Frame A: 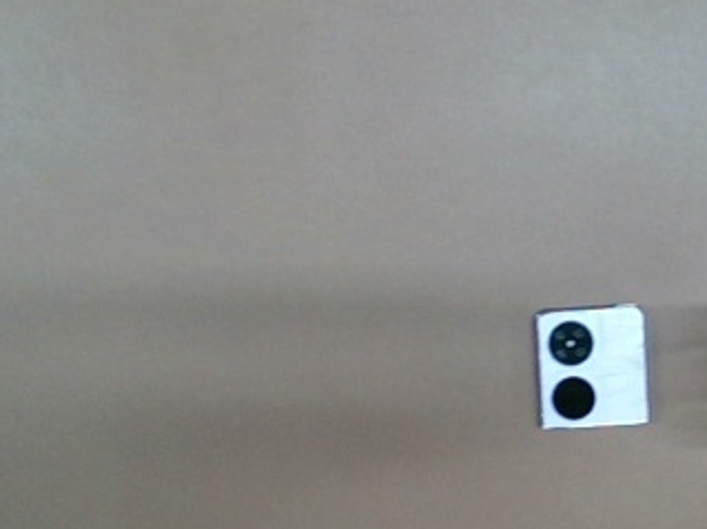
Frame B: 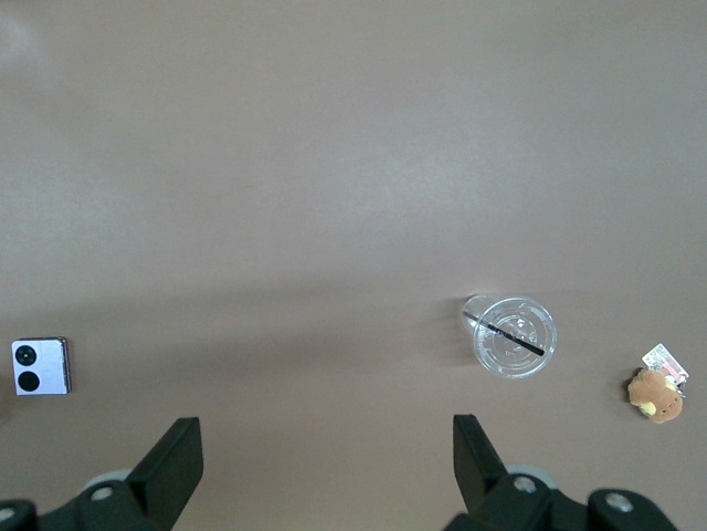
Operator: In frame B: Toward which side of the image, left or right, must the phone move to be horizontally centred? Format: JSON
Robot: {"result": "right"}
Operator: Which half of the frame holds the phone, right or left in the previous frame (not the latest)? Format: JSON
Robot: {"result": "right"}
